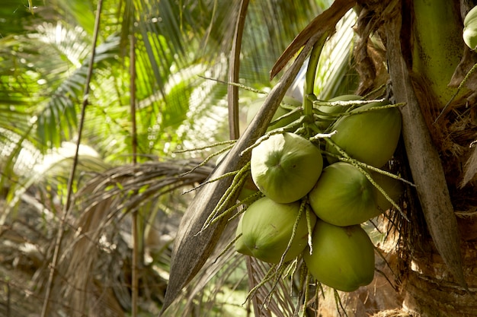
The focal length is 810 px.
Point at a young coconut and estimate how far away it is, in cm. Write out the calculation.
Position in the image: (286, 166)
Endpoints: (251, 177), (321, 156)
Span in the image = √((321 - 251)² + (177 - 156)²) = 73 px
Real span ≈ 18.5 cm
Distance from the camera = focal length · real span / span in the image = 810 · 18.5 / 73 = 205.3 cm
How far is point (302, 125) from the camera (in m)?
2.227
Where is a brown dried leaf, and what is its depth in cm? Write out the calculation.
Position in the image: (212, 193)
Endpoints: (162, 309), (313, 38)
Span in the image = √((313 - 162)² + (309 - 38)²) = 310 px
Real span ≈ 81.7 cm
Distance from the camera = focal length · real span / span in the image = 810 · 81.7 / 310 = 213.5 cm
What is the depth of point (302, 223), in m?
2.096
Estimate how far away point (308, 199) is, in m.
2.120
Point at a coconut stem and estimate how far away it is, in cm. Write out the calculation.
Position in the image: (312, 74)
Endpoints: (305, 115), (324, 32)
Span in the image = √((324 - 305)² + (115 - 32)²) = 85 px
Real span ≈ 24.0 cm
Distance from the camera = focal length · real span / span in the image = 810 · 24.0 / 85 = 228.7 cm
